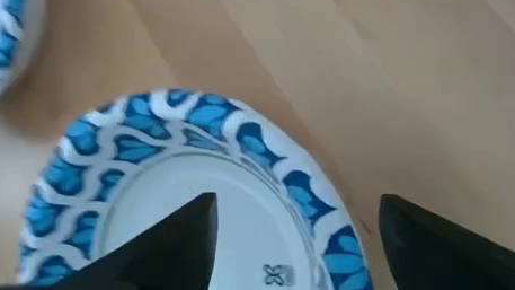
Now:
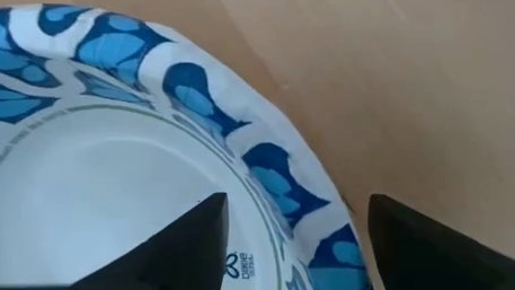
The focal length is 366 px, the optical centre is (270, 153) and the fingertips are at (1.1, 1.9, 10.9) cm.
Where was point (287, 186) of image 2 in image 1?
[309, 197]
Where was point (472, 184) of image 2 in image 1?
[459, 208]
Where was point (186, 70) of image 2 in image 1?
[250, 126]
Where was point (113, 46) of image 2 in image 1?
[207, 113]
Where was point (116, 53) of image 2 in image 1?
[209, 117]
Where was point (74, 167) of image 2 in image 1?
[171, 193]
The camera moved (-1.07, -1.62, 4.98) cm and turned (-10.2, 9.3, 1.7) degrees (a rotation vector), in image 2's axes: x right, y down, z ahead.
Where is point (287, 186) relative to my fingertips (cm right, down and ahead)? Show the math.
Match in image 1: (309, 197)
Lens distortion: small
Without the rotation = (309, 197) rotated by (10.2, -9.3, -1.7) degrees = (250, 131)
Shift in y = 131 − 186 = -55 px
Pixels from centre = 131 − 153 = -22 px
Depth = (focal length × move down − pixels from centre × move ahead) ÷ shift = (366 × (-1.62) − (-22) × 4.98) ÷ (-55) = (-592.92 − (-109.56)) ÷ (-55) = -483.36 ÷ (-55) = 8.8 cm
Right of the camera = (x − centre x) × depth ÷ focal length = (287 − 270) × 8.8 ÷ 366 = 0.4 cm
Down from the camera = (y − centre y) × depth ÷ focal length = (186 − 153) × 8.8 ÷ 366 = 0.8 cm
Offset = (right, down, depth) − fingertips = (0.4, 0.8, 8.8) − (1.1, 1.9, 10.9) = (-0.7, -1.1, -2.1) cm
Between the fingers? maybe
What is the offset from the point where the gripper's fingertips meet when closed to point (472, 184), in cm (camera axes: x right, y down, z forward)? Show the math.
Match in image 1: (459, 208)
Lens distortion: small
Without the rotation = (459, 208) rotated by (10.2, -9.3, -1.7) degrees = (388, 137)
Shift in x = 388 − 472 = -84 px
Pixels from centre = 388 − 270 = 118 px
Depth = (focal length × move right − pixels from centre × move ahead) ÷ shift = (366 × (-1.07) − 118 × 4.98) ÷ (-84) = (-391.62 − 587.64) ÷ (-84) = -979.26 ÷ (-84) = 11.7 cm
Right of the camera = (x − centre x) × depth ÷ focal length = (472 − 270) × 11.7 ÷ 366 = 6.5 cm
Down from the camera = (y − centre y) × depth ÷ focal length = (184 − 153) × 11.7 ÷ 366 = 1.0 cm
Offset = (right, down, depth) − fingertips = (6.5, 1.0, 11.7) − (1.1, 1.9, 10.9) = (5.4, -0.9, 0.8) cm
Between the fingers? no
